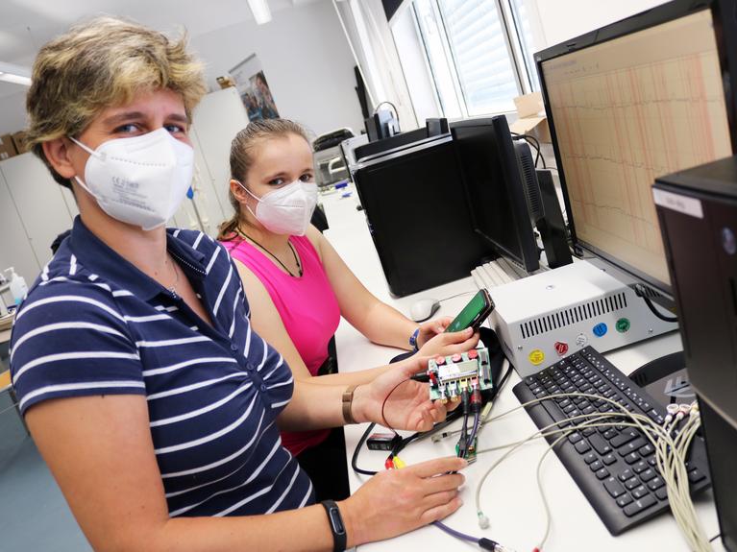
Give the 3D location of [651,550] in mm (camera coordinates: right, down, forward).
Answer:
(286, 278, 591)

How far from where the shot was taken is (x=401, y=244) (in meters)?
1.72

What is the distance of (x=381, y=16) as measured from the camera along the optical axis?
18.1 ft

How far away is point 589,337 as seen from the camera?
38.7 inches

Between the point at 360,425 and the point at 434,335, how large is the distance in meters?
0.27

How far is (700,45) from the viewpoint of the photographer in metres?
0.59

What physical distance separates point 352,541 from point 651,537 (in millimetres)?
380

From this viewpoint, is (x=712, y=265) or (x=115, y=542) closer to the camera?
(x=712, y=265)

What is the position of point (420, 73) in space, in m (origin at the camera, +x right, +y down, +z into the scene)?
(0.51, -2.01, 5.80)

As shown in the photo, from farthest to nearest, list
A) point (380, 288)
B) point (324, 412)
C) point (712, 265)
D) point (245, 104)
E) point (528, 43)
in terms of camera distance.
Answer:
point (245, 104), point (528, 43), point (380, 288), point (324, 412), point (712, 265)

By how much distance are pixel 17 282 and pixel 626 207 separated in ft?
17.6

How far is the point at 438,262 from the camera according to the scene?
5.76ft

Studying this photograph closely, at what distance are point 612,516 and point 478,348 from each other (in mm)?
446

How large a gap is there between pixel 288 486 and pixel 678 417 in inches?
25.6

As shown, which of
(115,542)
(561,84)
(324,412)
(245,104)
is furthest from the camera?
(245,104)

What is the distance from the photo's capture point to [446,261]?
1761 mm

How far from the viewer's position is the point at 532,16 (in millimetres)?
1943

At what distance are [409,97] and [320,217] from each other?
7.51ft

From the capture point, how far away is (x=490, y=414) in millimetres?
957

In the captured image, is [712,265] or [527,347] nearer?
[712,265]

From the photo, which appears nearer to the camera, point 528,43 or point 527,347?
point 527,347

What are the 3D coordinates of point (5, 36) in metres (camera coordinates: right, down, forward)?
(-3.73, -2.47, 6.00)

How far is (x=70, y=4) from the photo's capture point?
5534 mm
